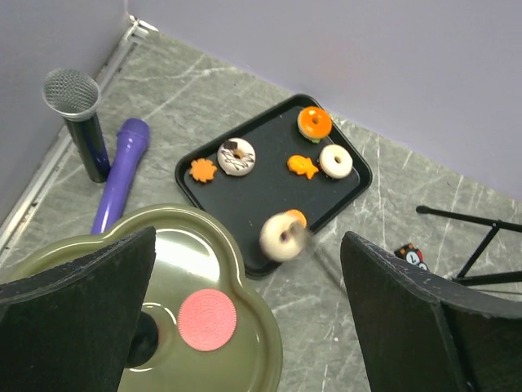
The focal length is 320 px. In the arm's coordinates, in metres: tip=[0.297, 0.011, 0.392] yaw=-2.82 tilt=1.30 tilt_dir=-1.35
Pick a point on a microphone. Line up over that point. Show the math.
Microphone: pixel (134, 132)
Where the gripper would land: (203, 275)
Error right in the image ≈ -0.094 m
Error up in the image ≈ 0.246 m
Image right, in the arm's axes = (cos(yaw), sin(yaw)) = (cos(-2.82), sin(-2.82)) = (-0.949, -0.316)
Image up, in the arm's axes = (-sin(yaw), cos(yaw)) = (0.316, -0.949)
Move = error right · image right + error up · image up = -0.094 · (-0.949, -0.316) + 0.246 · (0.316, -0.949) = (0.167, -0.204) m
Target = tip + move = (0.297, 0.011) + (0.167, -0.204) = (0.464, -0.193) m
Length of the move = √(0.167² + (-0.204)²) = 0.264 m
Lined up before moving (within 0.02 m)? 0.264 ≥ 0.02, so no
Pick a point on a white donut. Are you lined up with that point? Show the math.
White donut: pixel (236, 161)
Where the gripper would land: (203, 275)
Error right in the image ≈ 0.077 m
Error up in the image ≈ 0.234 m
Image right, in the arm's axes = (cos(yaw), sin(yaw)) = (cos(-2.82), sin(-2.82)) = (-0.949, -0.316)
Image up, in the arm's axes = (-sin(yaw), cos(yaw)) = (0.316, -0.949)
Move = error right · image right + error up · image up = 0.077 · (-0.949, -0.316) + 0.234 · (0.316, -0.949) = (0.001, -0.246) m
Target = tip + move = (0.297, 0.011) + (0.001, -0.246) = (0.298, -0.235) m
Length of the move = √(0.001² + (-0.246)²) = 0.246 m
Lined up (within 0.02 m)? 0.246 ≥ 0.02, so no
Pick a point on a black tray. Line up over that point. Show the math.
Black tray: pixel (245, 200)
Where the gripper would land: (203, 275)
Error right in the image ≈ 0.104 m
Error up in the image ≈ 0.176 m
Image right, in the arm's axes = (cos(yaw), sin(yaw)) = (cos(-2.82), sin(-2.82)) = (-0.949, -0.316)
Image up, in the arm's axes = (-sin(yaw), cos(yaw)) = (0.316, -0.949)
Move = error right · image right + error up · image up = 0.104 · (-0.949, -0.316) + 0.176 · (0.316, -0.949) = (-0.043, -0.200) m
Target = tip + move = (0.297, 0.011) + (-0.043, -0.200) = (0.254, -0.189) m
Length of the move = √((-0.043)² + (-0.200)²) = 0.205 m
Lined up before moving (within 0.02 m)? 0.205 ≥ 0.02, so no
